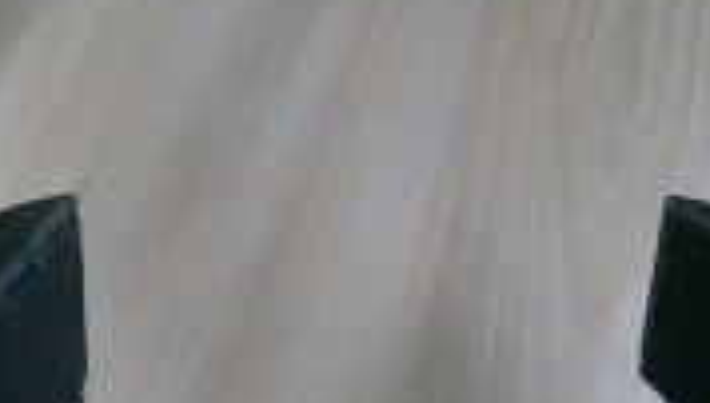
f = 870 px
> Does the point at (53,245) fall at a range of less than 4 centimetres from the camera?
no
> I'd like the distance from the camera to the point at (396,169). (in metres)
around 0.193 metres
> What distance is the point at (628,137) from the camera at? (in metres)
around 0.199 metres
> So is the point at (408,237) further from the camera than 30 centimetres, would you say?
no
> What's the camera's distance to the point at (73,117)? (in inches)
around 7.8 inches
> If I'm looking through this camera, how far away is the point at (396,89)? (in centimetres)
around 20.5 centimetres
